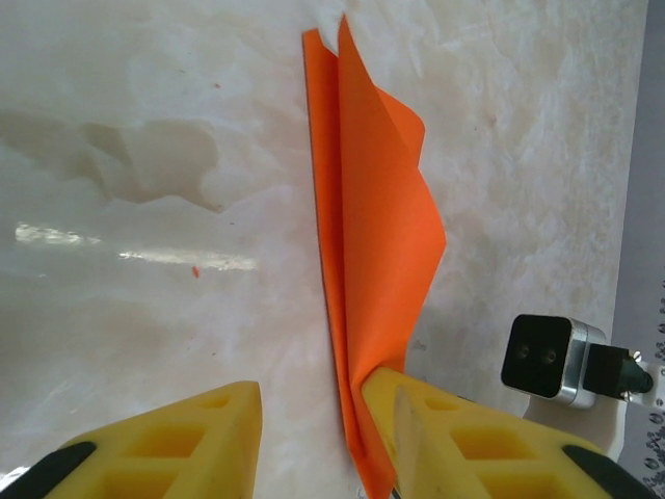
Input: Is the paper located at (375, 229) or point (604, 68) the nearer one?
Output: The paper located at (375, 229)
Input: What depth does the camera see point (98, 279) at?
Output: 11.5 cm
Input: camera to point (417, 135) distance pls
Output: 21.0 cm
Input: From this vantage point, how far off is point (48, 365)?
Output: 10.8 cm
Input: Would you say point (413, 318) sits under 30 cm away from the camera?
Output: Yes
Input: Where along the depth axis is point (265, 253), counting from the camera?
Output: 15.3 cm
Input: If I'm looking through this camera, how far away is point (430, 337)?
Output: 23.3 cm
